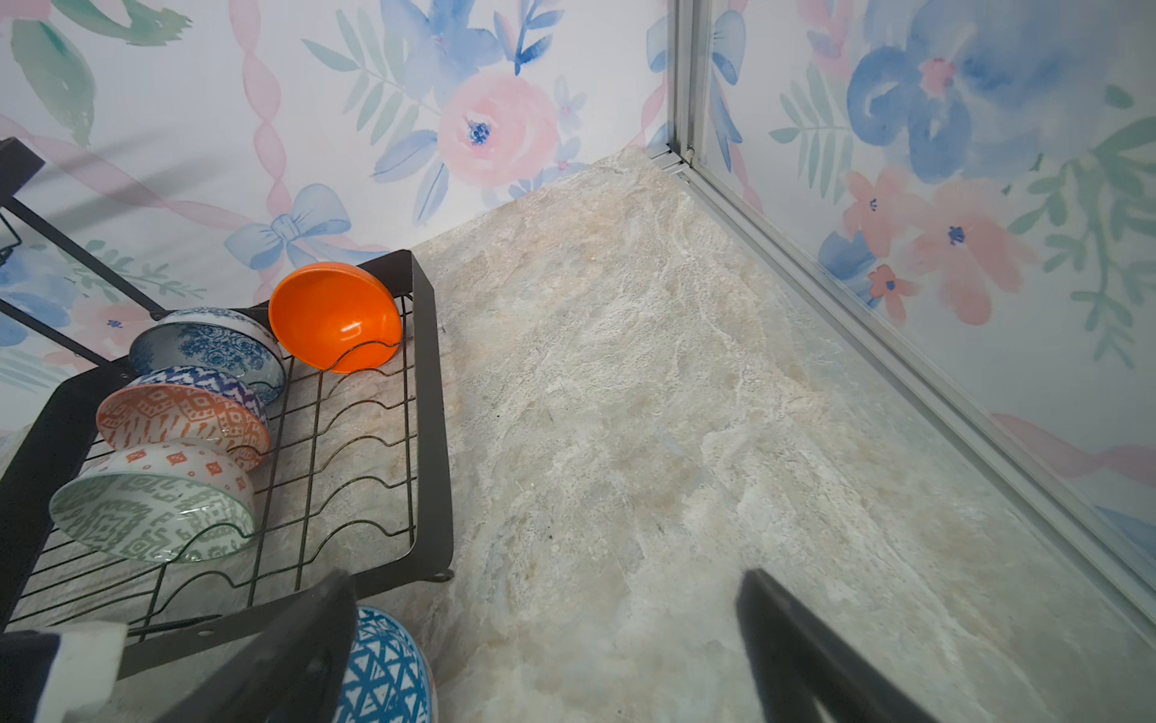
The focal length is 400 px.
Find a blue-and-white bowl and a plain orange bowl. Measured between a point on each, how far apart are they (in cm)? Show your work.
Blue-and-white bowl: pixel (218, 340), depth ≈ 38.4 cm
Plain orange bowl: pixel (331, 307), depth ≈ 39.0 cm
Difference in the image plane ≈ 10.7 cm
Depth difference = 39.0 - 38.4 = 0.6 cm
Distance = √(difference in the image plane² + depth difference²) = √(10.7² + 0.6²) = 10.7 cm
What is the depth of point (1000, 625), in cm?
21.6
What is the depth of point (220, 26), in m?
0.355
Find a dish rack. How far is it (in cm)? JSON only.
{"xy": [351, 488], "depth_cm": 34.8}
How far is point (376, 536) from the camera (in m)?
0.323
